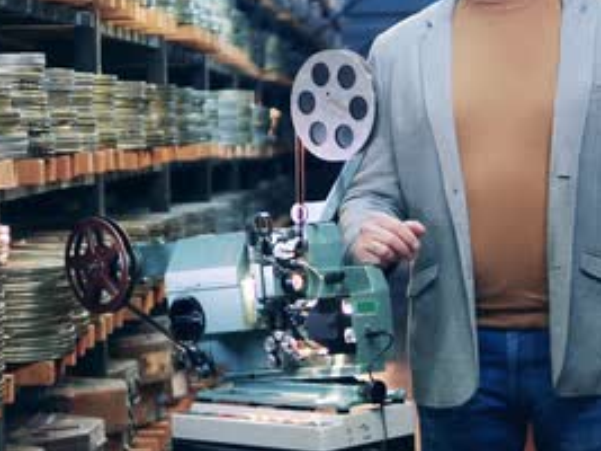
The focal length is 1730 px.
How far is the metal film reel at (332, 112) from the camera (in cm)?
485.2
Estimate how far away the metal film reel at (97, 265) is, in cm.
498.0
